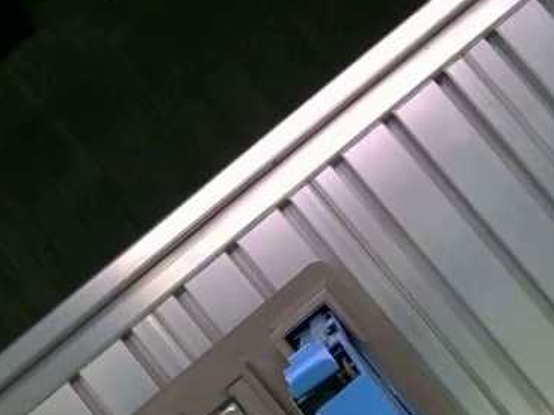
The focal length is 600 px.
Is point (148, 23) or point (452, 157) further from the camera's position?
point (148, 23)

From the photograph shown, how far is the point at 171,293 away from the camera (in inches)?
13.84

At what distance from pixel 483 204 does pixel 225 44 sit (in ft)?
3.046

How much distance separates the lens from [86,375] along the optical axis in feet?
1.147

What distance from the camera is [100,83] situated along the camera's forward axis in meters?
1.197

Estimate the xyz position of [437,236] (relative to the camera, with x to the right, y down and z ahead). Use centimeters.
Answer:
(9.3, 1.7, 34.3)

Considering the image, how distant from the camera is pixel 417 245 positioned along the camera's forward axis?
34.3cm

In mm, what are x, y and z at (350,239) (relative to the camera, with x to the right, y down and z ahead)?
(43, 18, 347)

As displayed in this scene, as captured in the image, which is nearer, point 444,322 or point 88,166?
point 444,322

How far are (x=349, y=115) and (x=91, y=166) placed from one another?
92.4 centimetres

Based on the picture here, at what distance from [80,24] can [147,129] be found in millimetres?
254

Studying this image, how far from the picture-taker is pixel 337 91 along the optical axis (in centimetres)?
35.1

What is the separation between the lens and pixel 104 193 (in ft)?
3.860

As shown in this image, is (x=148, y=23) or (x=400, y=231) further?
(x=148, y=23)

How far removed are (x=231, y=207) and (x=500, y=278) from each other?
16.2cm

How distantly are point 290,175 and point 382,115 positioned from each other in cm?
6.5

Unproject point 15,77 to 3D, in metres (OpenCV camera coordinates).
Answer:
(-0.517, -0.257, 1.210)

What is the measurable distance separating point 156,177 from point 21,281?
0.328 m

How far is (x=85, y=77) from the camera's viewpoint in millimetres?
1201

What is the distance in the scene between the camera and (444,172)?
1.132 ft

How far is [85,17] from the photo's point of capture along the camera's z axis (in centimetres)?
121.1
